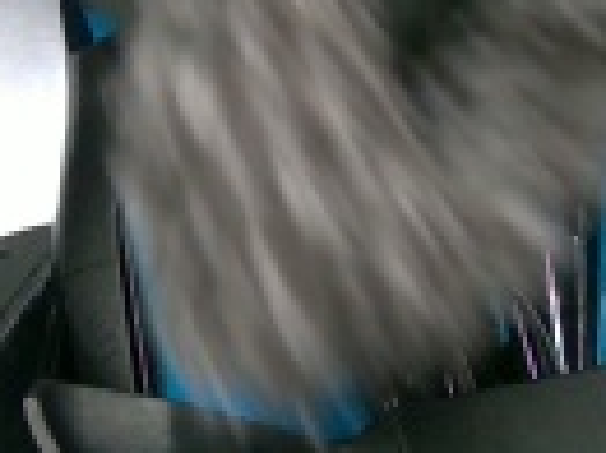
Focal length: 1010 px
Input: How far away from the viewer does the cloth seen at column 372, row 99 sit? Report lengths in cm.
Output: 6.1cm
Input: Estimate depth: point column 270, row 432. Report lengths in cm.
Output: 6.4cm
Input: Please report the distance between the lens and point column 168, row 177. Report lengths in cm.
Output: 6.2cm
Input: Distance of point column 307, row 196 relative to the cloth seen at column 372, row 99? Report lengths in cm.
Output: 0.7cm
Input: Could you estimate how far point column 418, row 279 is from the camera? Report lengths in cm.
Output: 6.2cm
